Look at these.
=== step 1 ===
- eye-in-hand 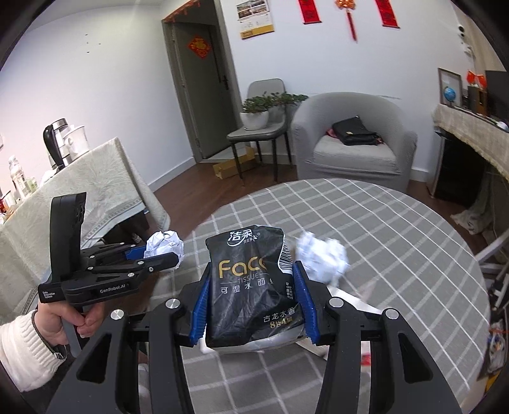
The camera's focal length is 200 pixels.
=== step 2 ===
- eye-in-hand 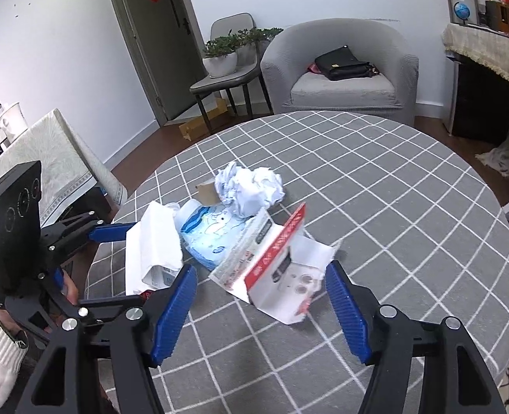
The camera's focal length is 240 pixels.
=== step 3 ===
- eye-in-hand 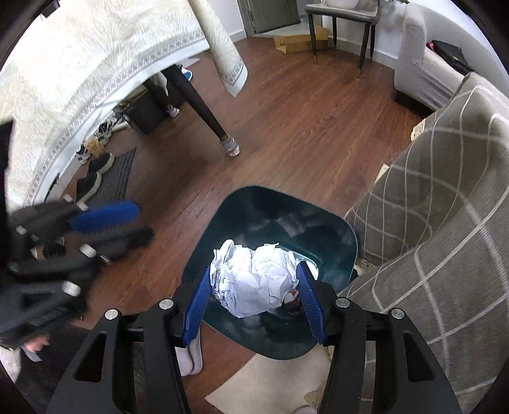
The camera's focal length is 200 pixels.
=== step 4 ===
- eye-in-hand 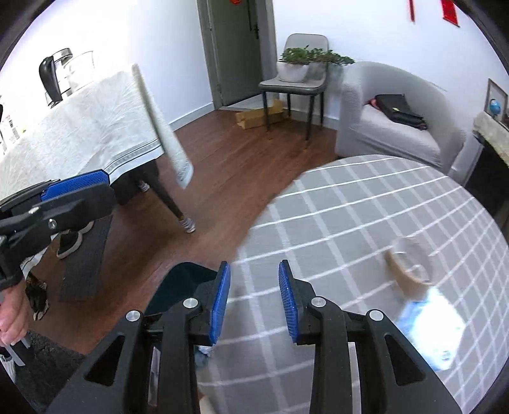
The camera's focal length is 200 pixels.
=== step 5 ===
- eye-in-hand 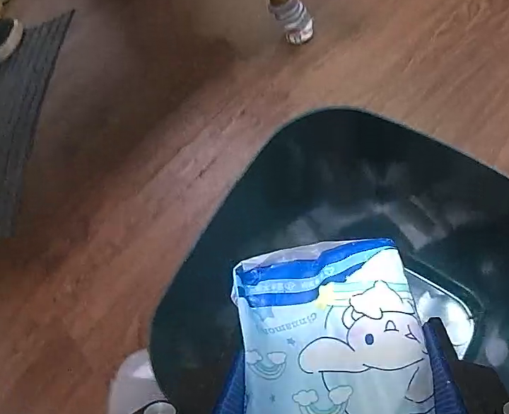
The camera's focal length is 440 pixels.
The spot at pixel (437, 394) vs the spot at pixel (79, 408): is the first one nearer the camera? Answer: Yes.
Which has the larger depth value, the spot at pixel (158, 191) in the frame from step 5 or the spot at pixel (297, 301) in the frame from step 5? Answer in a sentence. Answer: Between the spot at pixel (297, 301) in the frame from step 5 and the spot at pixel (158, 191) in the frame from step 5, the one that lies farther from the camera is the spot at pixel (158, 191) in the frame from step 5.
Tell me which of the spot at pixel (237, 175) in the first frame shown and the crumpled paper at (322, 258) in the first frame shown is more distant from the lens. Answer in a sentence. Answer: Seen from the camera, of the spot at pixel (237, 175) in the first frame shown and the crumpled paper at (322, 258) in the first frame shown the further one is the spot at pixel (237, 175) in the first frame shown.
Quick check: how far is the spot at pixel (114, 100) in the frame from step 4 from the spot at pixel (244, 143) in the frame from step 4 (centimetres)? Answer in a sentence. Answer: A string stretched from the spot at pixel (114, 100) in the frame from step 4 to the spot at pixel (244, 143) in the frame from step 4 would measure 111.5 cm.
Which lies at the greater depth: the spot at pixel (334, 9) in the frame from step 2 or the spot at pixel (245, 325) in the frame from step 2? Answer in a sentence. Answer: Depth comparison of the spot at pixel (334, 9) in the frame from step 2 and the spot at pixel (245, 325) in the frame from step 2: the farther is the spot at pixel (334, 9) in the frame from step 2.
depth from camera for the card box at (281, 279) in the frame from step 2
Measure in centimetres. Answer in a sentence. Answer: From where the picture was taken, the card box at (281, 279) in the frame from step 2 is about 18.4 cm away.
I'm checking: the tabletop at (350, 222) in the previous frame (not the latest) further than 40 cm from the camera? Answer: No.
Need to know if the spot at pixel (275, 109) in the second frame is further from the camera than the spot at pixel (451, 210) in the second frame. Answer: Yes.
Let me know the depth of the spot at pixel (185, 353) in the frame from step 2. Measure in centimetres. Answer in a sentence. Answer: The distance between the lens and the spot at pixel (185, 353) in the frame from step 2 is 15.3 cm.
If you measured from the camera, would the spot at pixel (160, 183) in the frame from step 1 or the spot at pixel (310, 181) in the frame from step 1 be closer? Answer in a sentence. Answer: Between the spot at pixel (160, 183) in the frame from step 1 and the spot at pixel (310, 181) in the frame from step 1, the lens is nearest to the spot at pixel (310, 181) in the frame from step 1.
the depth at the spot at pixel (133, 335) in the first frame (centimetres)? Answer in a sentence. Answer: The distance between the lens and the spot at pixel (133, 335) in the first frame is 6.1 cm.
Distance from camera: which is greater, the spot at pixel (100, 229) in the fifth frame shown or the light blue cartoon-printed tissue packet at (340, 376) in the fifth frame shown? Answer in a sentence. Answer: Between the spot at pixel (100, 229) in the fifth frame shown and the light blue cartoon-printed tissue packet at (340, 376) in the fifth frame shown, the greater distance from the camera belongs to the spot at pixel (100, 229) in the fifth frame shown.
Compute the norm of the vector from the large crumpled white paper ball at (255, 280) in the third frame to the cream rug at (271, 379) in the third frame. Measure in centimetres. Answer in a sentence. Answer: The real-world distance between the large crumpled white paper ball at (255, 280) in the third frame and the cream rug at (271, 379) in the third frame is approximately 52.1 cm.
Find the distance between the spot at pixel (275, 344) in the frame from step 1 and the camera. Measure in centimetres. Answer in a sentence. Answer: The photo places the spot at pixel (275, 344) in the frame from step 1 at a depth of 8.3 cm.
